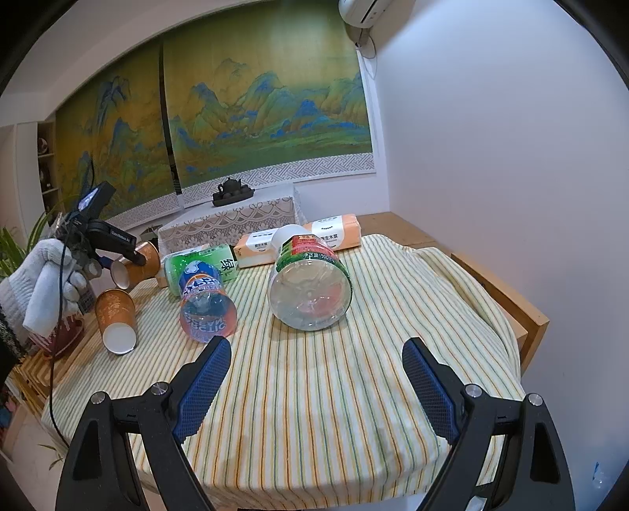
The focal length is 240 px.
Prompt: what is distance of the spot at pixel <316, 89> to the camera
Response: About 54.1 inches

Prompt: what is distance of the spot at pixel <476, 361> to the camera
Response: About 6.8 inches

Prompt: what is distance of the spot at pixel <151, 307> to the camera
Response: About 13.7 inches

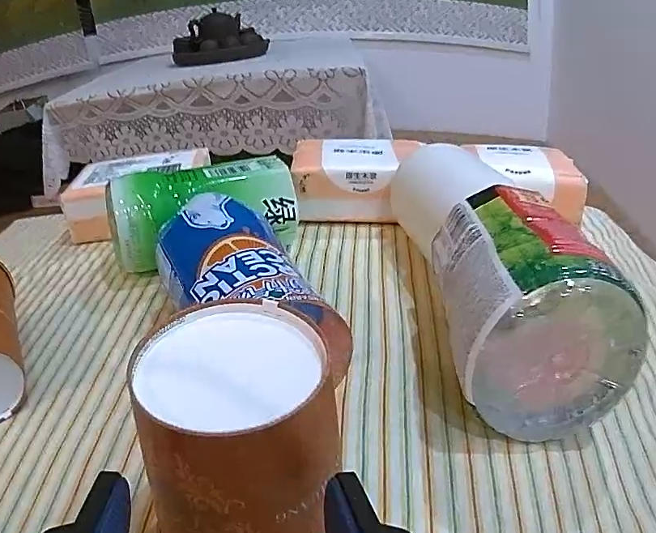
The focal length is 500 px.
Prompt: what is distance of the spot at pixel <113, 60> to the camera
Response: About 61.6 inches

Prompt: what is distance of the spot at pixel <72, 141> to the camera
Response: About 40.1 inches

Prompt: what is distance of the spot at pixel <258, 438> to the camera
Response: About 4.2 inches

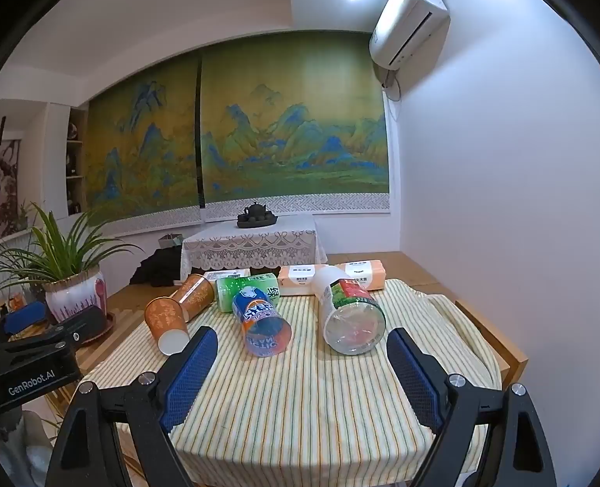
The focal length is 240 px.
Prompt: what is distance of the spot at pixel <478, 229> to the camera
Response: About 33.4 inches

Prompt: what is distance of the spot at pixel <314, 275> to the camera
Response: About 18.3 inches

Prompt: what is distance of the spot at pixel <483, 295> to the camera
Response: About 32.0 inches

